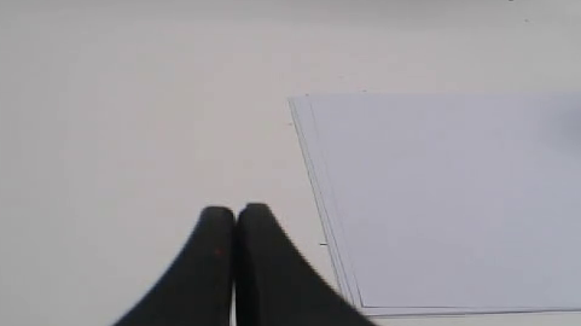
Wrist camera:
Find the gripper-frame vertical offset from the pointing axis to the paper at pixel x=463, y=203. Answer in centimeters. Move 12.4 cm down.
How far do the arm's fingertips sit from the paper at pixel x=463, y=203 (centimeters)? Estimated at 32.0 cm.
